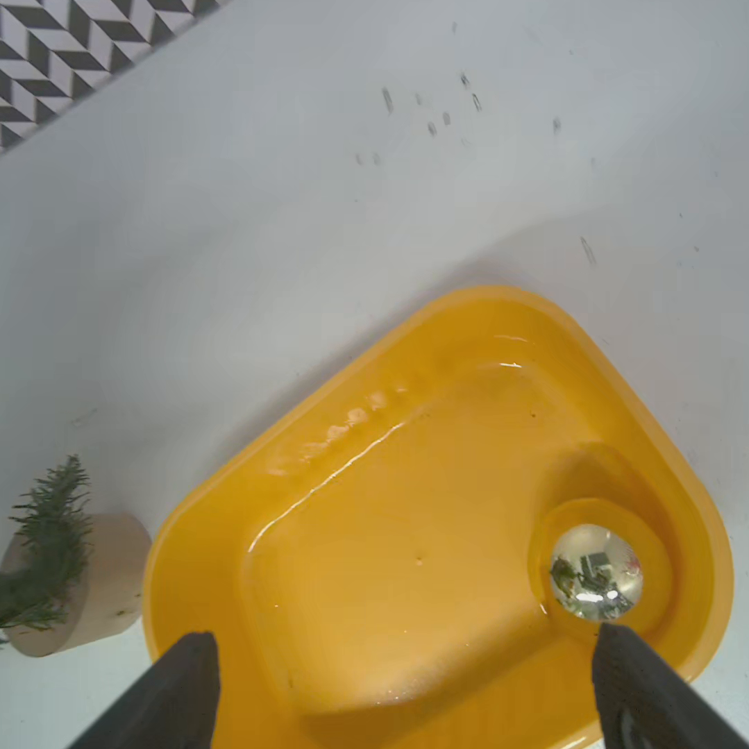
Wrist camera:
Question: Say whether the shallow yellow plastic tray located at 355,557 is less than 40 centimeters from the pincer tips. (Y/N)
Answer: Y

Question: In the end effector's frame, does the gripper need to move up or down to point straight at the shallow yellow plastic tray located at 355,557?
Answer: down

